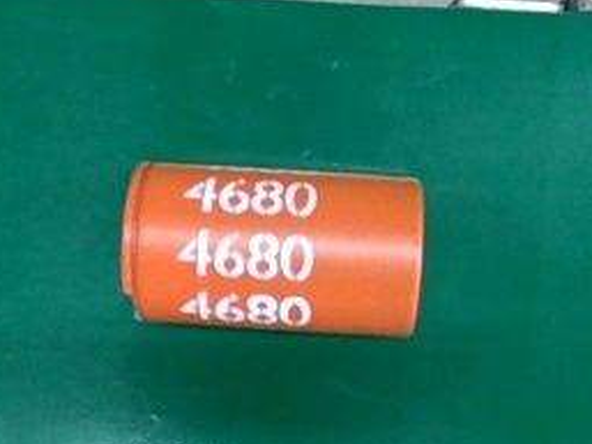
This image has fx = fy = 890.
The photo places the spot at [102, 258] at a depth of 27.5 centimetres.
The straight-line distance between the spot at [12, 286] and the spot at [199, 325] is 6.2 centimetres.
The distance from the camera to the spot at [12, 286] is 27.6 centimetres.
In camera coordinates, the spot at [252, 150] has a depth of 27.2 centimetres.
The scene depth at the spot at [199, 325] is 26.0 centimetres.
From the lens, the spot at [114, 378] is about 27.7 centimetres away.
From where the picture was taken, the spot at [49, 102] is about 27.2 centimetres away.
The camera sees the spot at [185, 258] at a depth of 24.5 centimetres.
